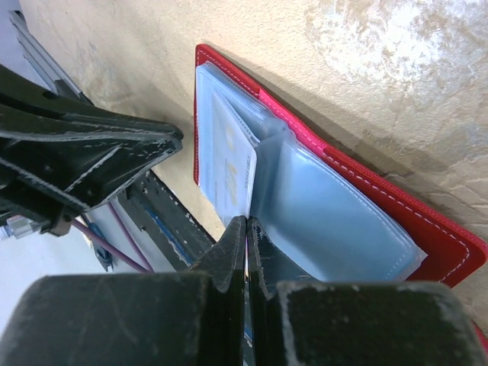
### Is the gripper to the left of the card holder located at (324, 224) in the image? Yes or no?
Yes

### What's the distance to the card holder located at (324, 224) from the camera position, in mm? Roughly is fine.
126 millimeters

